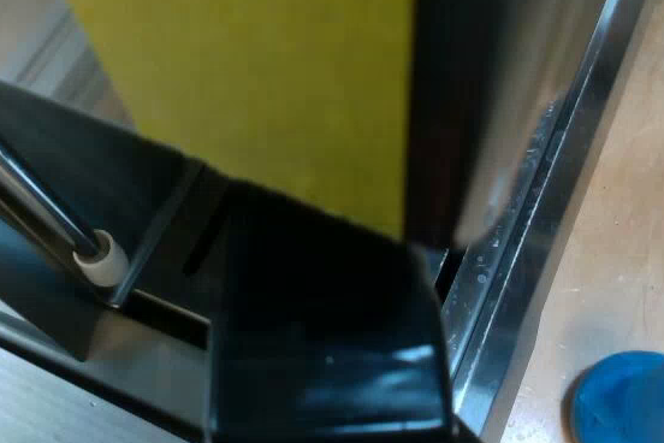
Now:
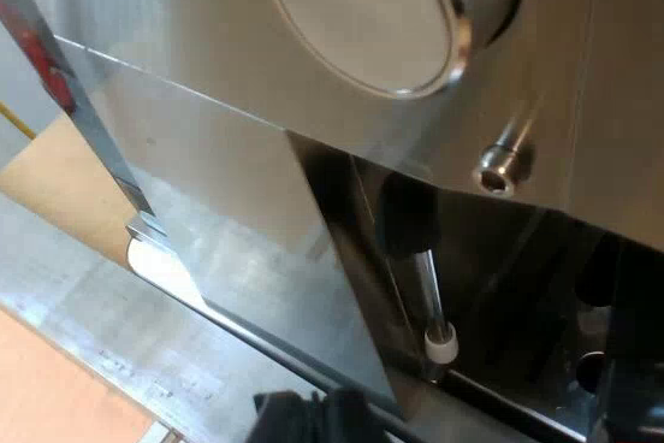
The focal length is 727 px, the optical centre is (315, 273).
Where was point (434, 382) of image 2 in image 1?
[117, 307]
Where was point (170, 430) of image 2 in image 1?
out of view
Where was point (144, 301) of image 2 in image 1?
out of view
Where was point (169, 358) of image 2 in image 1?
out of view
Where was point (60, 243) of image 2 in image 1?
out of view
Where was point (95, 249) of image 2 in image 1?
out of view
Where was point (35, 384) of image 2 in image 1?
out of view
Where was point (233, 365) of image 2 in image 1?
out of view
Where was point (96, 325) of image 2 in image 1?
out of view
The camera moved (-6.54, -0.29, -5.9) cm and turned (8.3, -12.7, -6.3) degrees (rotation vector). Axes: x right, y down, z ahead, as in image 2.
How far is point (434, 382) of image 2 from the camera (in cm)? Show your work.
Same point in image 1: (117, 307)
Lens distortion: small
Without the rotation = (117, 307) rotated by (-8.3, 12.7, 6.3) degrees = (273, 398)
Shift in x = 273 - 434 = -161 px
Pixels from centre = 273 - 315 = -42 px
Depth = (focal length * move right - pixels from centre * move ahead) / shift = (727 * (-6.54) - (-42) * (-5.9)) / (-161) = (-4754.58 - 247.8) / (-161) = -5002.38 / (-161) = 31.1 cm
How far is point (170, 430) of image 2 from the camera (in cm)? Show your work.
Same point in image 1: out of view, so can't triangulate
Depth ≈ 35.5 cm
